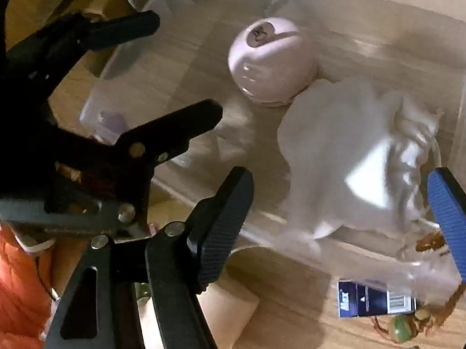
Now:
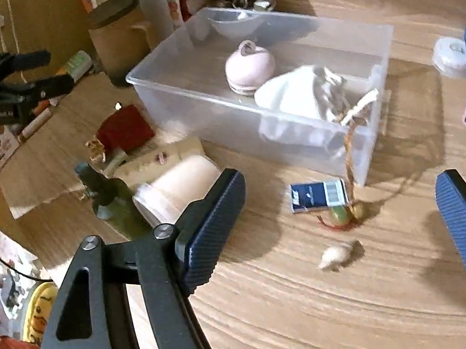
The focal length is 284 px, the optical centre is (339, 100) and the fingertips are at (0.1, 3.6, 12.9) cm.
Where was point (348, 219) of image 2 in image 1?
[411, 334]
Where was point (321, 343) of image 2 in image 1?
out of view
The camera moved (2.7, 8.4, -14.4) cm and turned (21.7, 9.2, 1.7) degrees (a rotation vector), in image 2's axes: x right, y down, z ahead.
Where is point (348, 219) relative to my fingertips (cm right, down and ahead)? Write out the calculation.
Same point in image 1: (411, 334)
Lens distortion: too large to triangulate
Depth by eye ≈ 21.3 cm
Right of the camera ≈ 0.8 cm
Down from the camera ≈ 9.5 cm
Offset = (right, down, depth) − fingertips = (0.8, 9.5, 21.3) − (0.1, 3.6, 12.9) = (0.7, 5.9, 8.4) cm
Is that point where the fingertips would close? no
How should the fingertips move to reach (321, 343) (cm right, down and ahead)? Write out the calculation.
Same point in image 1: out of view, so can't triangulate
Depth by eye ≈ 14.6 cm
Right of the camera ≈ -1.3 cm
Down from the camera ≈ 17.3 cm
Offset = (right, down, depth) − fingertips = (-1.3, 17.3, 14.6) − (0.1, 3.6, 12.9) = (-1.4, 13.7, 1.7) cm
Is that point where the fingertips would close? no
